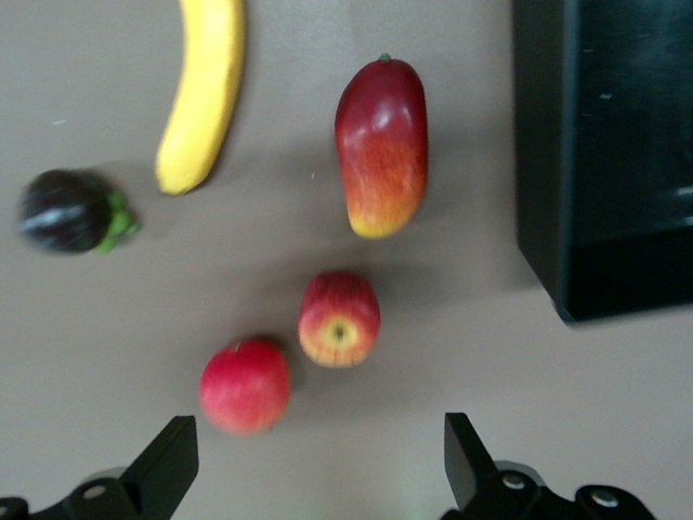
* **vertical TCP jog to the apple located at <340, 309> in wrist frame (centimeters; positive means up):** 1.6
* **required lateral move for the banana located at <200, 116>:** left
* **the banana located at <200, 116> ahead of fingertips along the gripper's pointing direction (centimeters):** 12.5
